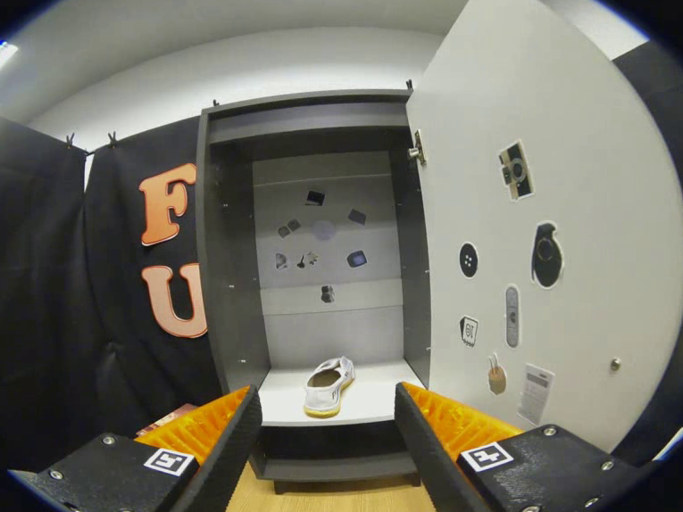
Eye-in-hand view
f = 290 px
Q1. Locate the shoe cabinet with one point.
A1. column 232, row 292

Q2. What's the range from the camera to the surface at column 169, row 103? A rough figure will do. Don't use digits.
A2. nine hundred seventy-nine millimetres

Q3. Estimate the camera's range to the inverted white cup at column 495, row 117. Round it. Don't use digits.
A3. no inverted white cup in view

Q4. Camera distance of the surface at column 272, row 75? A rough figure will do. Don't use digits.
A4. one thousand ninety-eight millimetres

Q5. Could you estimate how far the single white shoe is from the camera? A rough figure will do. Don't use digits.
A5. four hundred sixty-two millimetres

